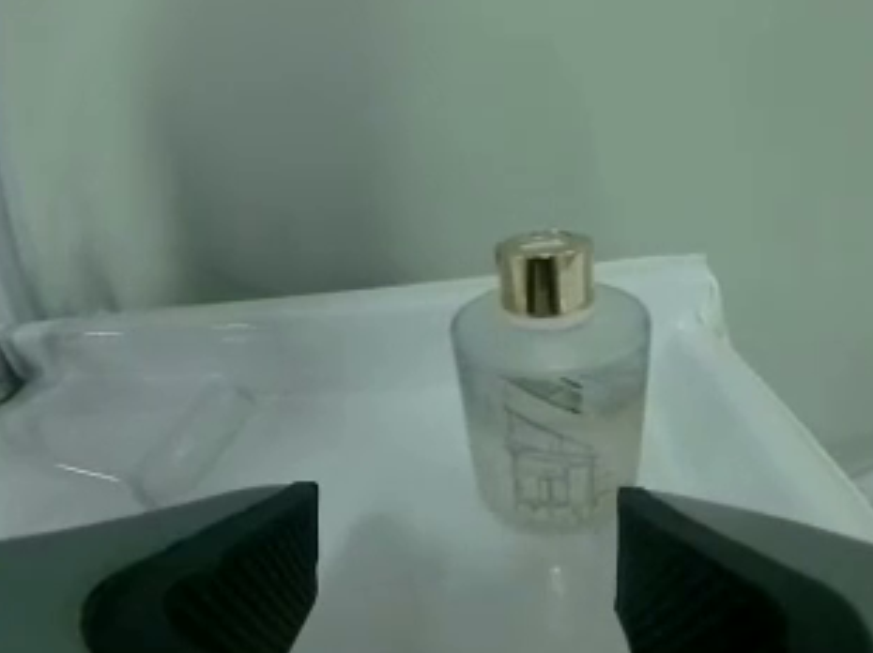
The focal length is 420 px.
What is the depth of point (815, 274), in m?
0.34
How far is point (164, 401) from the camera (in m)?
0.24
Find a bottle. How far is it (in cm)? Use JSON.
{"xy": [544, 389], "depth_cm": 12.4}
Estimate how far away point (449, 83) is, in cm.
31.8
